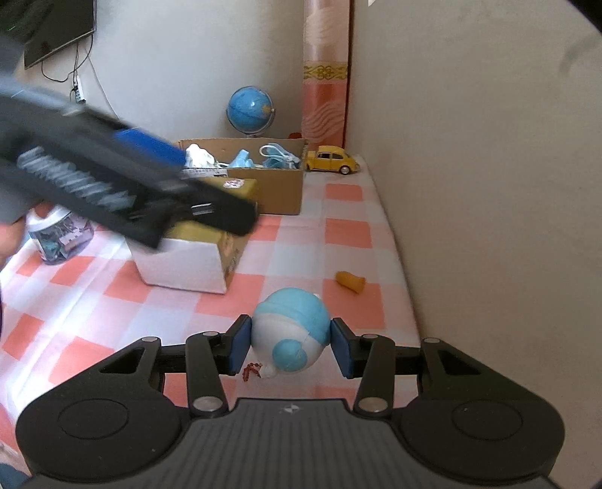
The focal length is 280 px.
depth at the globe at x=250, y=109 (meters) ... 1.029
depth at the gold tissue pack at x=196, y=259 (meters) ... 0.226
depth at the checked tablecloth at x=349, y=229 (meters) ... 0.335
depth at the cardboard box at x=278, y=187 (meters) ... 0.334
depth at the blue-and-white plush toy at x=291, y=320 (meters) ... 0.125
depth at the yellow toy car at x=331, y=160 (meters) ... 0.471
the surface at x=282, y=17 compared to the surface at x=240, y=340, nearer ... surface at x=240, y=340
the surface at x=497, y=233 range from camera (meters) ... 0.131
